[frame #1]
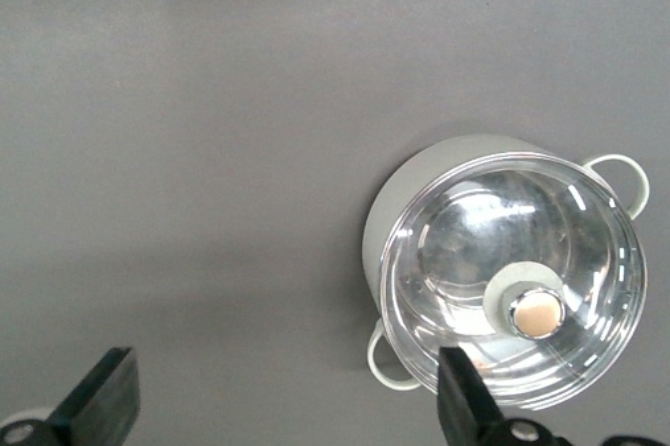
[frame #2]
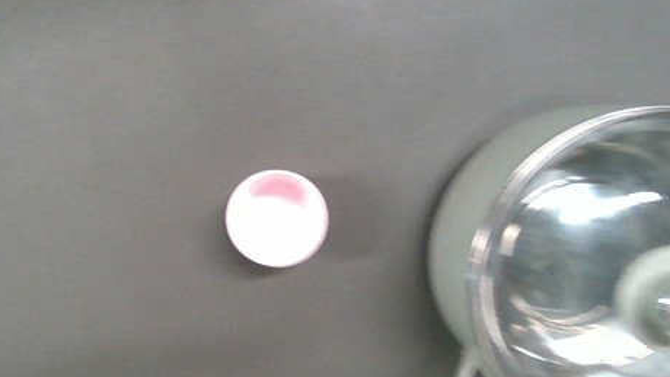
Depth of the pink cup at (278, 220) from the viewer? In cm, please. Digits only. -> 51.3
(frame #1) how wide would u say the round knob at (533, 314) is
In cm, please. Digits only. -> 4.0
